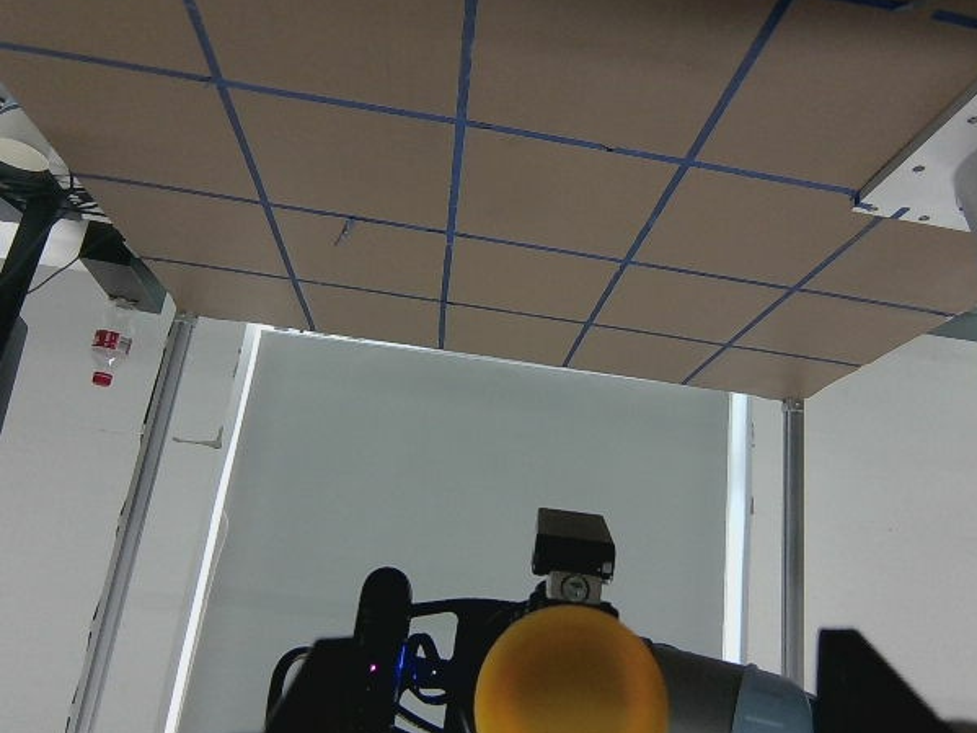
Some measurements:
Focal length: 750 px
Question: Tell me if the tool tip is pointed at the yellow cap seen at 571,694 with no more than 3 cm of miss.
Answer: Yep.

